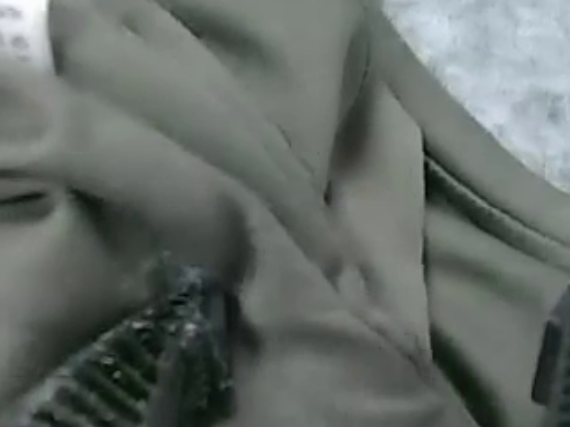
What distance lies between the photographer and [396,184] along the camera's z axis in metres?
0.152

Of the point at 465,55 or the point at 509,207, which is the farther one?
the point at 465,55

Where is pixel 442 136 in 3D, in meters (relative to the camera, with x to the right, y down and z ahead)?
(0.032, -0.015, 0.161)

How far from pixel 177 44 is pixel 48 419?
0.064 metres

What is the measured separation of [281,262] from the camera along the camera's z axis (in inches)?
5.17

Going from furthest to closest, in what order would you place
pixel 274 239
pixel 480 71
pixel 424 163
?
pixel 480 71, pixel 424 163, pixel 274 239

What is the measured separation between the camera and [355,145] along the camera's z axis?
0.152 meters

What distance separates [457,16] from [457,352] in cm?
8.7

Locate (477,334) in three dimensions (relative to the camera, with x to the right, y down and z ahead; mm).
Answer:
(36, 22, 150)

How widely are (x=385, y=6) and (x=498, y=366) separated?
0.090 metres

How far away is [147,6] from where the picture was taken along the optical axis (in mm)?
132

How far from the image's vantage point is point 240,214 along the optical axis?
13.0 centimetres

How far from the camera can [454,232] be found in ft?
0.513

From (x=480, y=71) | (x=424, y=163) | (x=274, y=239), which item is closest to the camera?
(x=274, y=239)

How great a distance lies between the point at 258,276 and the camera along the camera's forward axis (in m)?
0.132

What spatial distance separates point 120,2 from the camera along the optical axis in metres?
0.132

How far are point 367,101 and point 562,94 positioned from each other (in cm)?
6.3

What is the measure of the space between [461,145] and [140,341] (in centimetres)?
8.0

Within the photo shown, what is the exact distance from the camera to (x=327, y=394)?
13.3 cm

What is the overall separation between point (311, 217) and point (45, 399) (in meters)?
0.054

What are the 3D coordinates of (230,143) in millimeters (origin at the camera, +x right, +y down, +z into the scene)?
(-9, -11, 129)
